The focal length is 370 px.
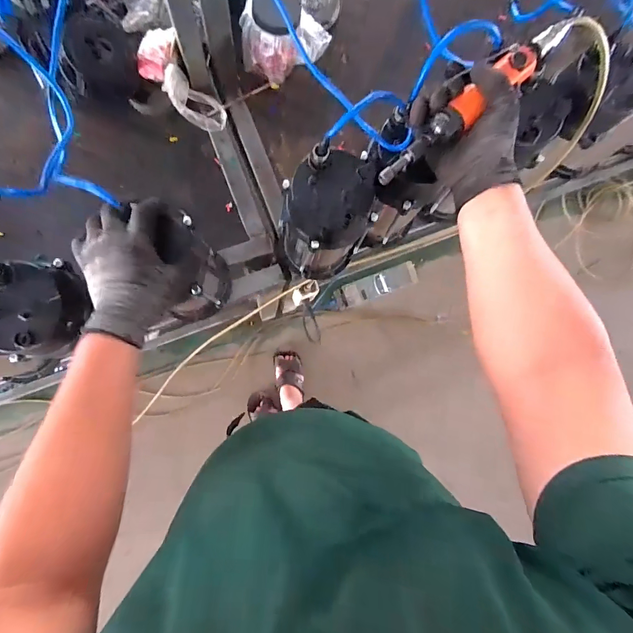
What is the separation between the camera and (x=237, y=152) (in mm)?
740

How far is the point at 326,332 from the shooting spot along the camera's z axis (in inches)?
60.04

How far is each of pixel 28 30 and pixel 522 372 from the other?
0.966 meters

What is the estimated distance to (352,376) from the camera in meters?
1.522

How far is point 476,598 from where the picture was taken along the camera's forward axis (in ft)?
0.687

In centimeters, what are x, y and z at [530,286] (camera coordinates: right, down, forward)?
(21.2, -2.9, 38.0)

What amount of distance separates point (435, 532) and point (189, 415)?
3.930 feet

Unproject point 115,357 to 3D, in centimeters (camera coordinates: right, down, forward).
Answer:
(-21.0, 4.3, 38.0)

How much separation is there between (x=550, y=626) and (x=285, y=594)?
151 mm

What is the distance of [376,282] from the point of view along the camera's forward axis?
1.433 metres

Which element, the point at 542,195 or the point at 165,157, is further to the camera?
the point at 542,195

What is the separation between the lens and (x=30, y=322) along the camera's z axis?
1.420ft

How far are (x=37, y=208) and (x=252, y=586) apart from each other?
0.729 m

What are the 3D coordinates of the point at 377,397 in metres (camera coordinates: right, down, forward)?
(0.239, 0.320, 1.481)

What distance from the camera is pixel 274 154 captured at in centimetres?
76.0

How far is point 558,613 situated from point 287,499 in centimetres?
19.8

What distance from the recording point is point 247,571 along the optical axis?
0.855 feet

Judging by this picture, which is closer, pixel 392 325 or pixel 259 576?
pixel 259 576

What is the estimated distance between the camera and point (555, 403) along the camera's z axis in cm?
31.9

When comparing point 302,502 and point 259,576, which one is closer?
point 259,576

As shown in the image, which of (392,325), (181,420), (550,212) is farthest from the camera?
(550,212)

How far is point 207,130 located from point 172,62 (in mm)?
117

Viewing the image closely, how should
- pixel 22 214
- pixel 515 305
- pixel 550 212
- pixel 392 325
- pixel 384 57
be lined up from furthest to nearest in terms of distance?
pixel 550 212, pixel 392 325, pixel 384 57, pixel 22 214, pixel 515 305
